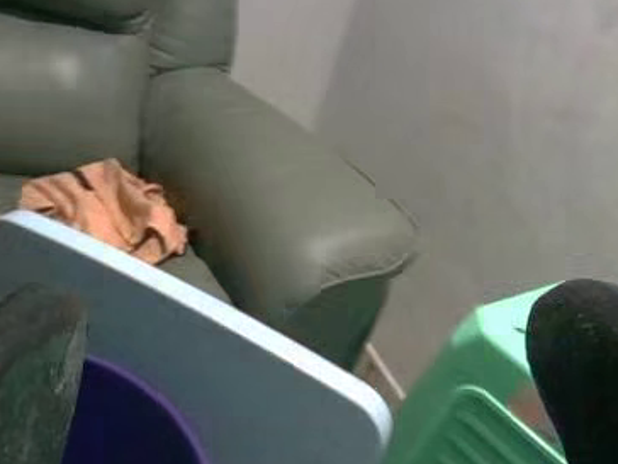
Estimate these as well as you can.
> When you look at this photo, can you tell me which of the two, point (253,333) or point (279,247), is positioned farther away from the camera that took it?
point (279,247)
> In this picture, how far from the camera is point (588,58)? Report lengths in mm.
approx. 1058 millimeters
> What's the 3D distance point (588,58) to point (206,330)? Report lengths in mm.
approx. 792 millimeters
